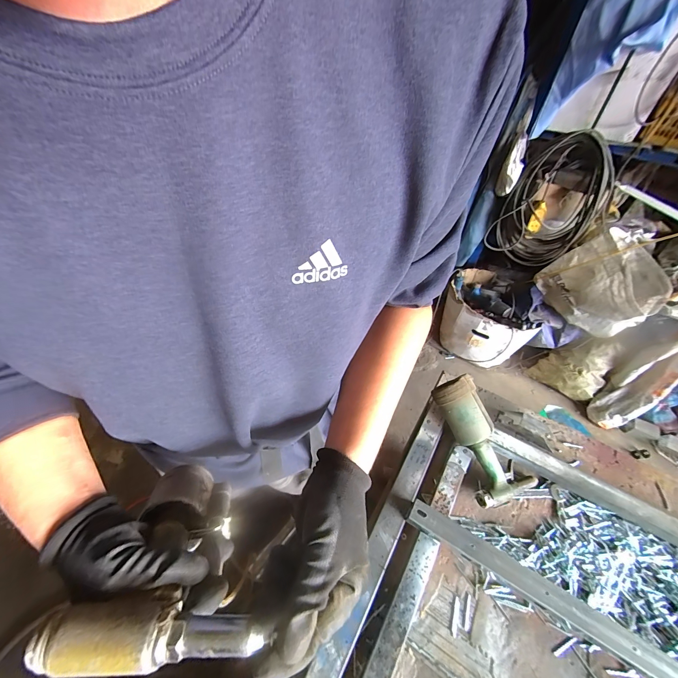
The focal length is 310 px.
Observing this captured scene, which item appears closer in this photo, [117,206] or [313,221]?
[117,206]

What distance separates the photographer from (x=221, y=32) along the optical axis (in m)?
0.130

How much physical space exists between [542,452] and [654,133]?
126.1 cm

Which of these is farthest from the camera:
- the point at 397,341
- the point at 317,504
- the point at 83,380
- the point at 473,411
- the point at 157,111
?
the point at 473,411

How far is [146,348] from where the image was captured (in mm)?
215

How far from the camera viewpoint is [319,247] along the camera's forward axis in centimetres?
20.4

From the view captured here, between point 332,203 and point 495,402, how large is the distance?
32.78 inches

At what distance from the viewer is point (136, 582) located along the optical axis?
24.6cm

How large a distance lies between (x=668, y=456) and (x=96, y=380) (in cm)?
220.4

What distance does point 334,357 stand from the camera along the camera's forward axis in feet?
0.961

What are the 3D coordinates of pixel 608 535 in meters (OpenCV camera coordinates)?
(0.574, 0.419, 0.656)

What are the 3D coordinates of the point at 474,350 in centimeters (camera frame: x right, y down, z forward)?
(74.3, 6.4, 168.3)

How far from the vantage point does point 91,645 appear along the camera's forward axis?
0.211 meters

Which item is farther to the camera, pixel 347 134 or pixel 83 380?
pixel 83 380

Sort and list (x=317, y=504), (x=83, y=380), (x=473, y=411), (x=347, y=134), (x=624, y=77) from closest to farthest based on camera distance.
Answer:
(x=347, y=134) < (x=83, y=380) < (x=317, y=504) < (x=473, y=411) < (x=624, y=77)

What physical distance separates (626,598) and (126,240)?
97.5cm

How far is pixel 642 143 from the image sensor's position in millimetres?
1136

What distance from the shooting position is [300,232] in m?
0.193

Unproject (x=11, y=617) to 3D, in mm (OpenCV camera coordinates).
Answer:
(-1184, 1006, 1114)

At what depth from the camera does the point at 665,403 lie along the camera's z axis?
1.509m

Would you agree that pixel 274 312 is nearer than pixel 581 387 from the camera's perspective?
Yes

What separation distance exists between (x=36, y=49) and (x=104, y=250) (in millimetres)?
80

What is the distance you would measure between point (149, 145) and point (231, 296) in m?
0.084
